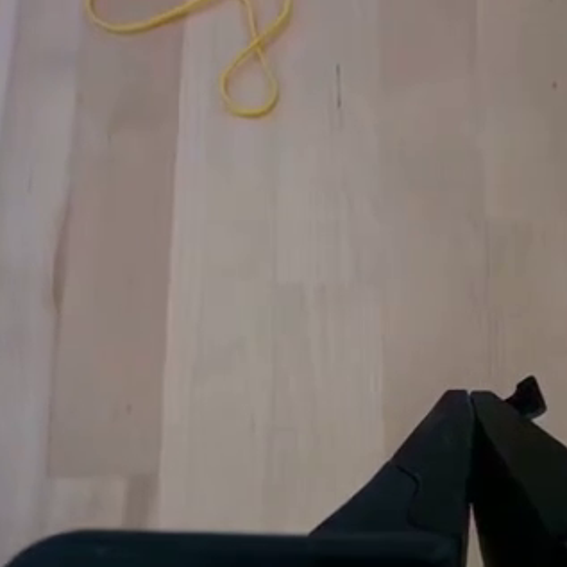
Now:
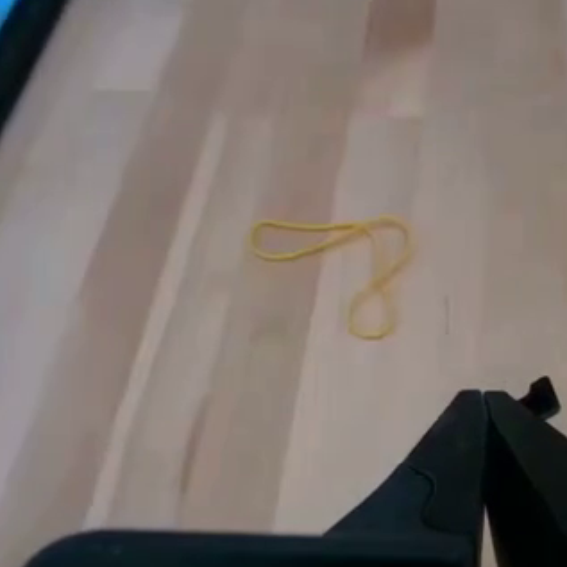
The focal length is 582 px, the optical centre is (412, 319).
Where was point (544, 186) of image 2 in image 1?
out of view
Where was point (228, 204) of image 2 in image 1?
out of view
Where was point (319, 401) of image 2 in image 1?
[201, 193]
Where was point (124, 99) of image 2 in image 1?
out of view
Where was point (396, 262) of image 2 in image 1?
[273, 24]
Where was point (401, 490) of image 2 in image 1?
on the gripper
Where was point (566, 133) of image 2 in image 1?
out of view
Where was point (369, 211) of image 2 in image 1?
out of view
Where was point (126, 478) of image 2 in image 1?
out of view
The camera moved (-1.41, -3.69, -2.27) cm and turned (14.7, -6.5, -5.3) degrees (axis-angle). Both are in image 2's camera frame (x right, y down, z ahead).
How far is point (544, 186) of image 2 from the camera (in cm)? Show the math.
Match in image 1: out of view, so can't triangulate
Depth ≈ 34.6 cm
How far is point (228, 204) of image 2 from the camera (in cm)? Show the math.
Match in image 1: out of view, so can't triangulate
Depth ≈ 35.6 cm
